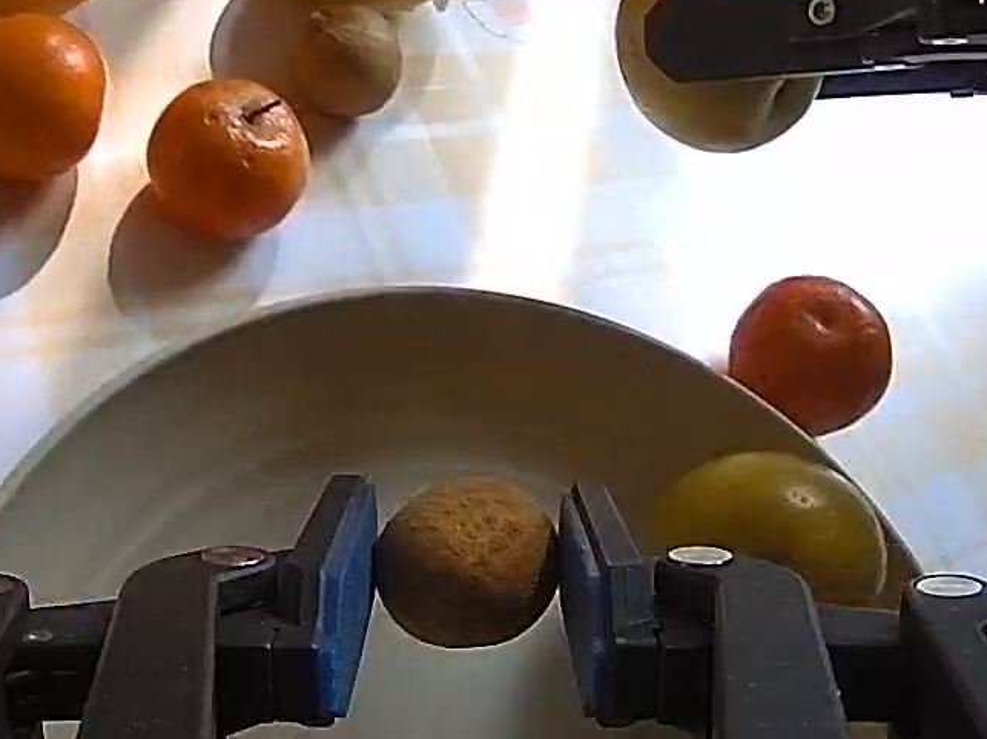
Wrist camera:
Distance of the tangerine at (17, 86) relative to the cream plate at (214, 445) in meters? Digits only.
0.083
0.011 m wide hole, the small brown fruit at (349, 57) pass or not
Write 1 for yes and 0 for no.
0
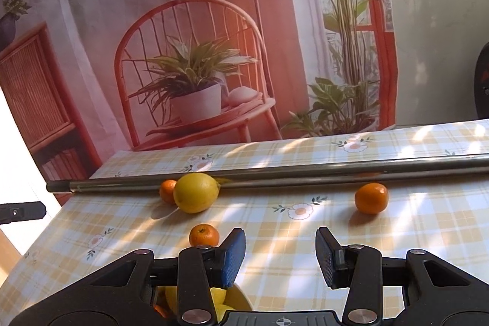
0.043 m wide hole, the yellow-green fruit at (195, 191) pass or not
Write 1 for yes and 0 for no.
0
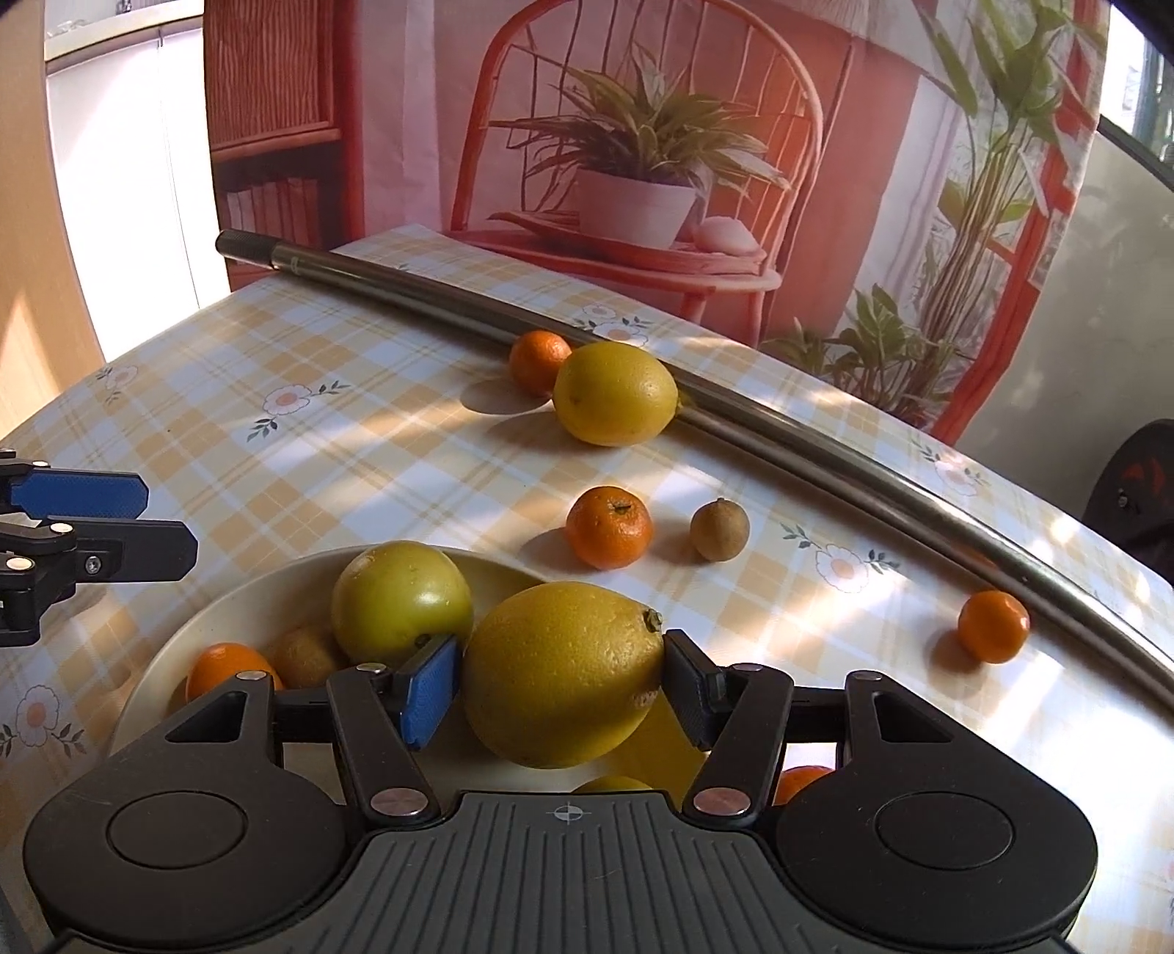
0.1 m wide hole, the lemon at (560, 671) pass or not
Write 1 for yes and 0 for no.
1
